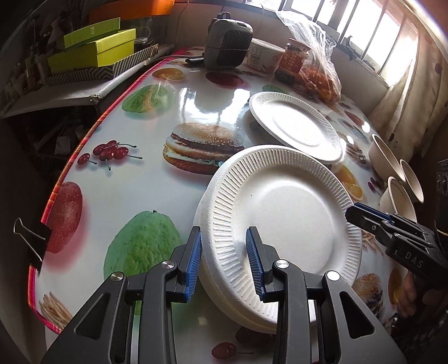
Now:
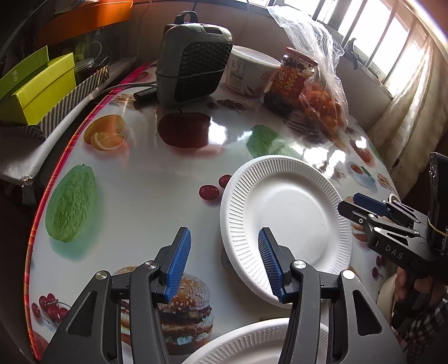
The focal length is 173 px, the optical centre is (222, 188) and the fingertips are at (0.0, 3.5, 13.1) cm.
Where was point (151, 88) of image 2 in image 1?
[197, 58]
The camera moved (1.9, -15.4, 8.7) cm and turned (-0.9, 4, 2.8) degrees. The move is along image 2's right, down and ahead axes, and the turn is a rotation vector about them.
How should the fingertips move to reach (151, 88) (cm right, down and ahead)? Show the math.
Match in image 1: (197, 58)
Lens distortion: too large to triangulate
Depth by eye: about 23.5 cm
Right of the camera: about -11.9 cm
Down from the camera: about -16.6 cm
Offset = (right, down, depth) - fingertips = (-11.9, -16.6, 23.5) - (0.0, 3.5, 13.1) = (-11.9, -20.1, 10.4) cm
Between the fingers? no
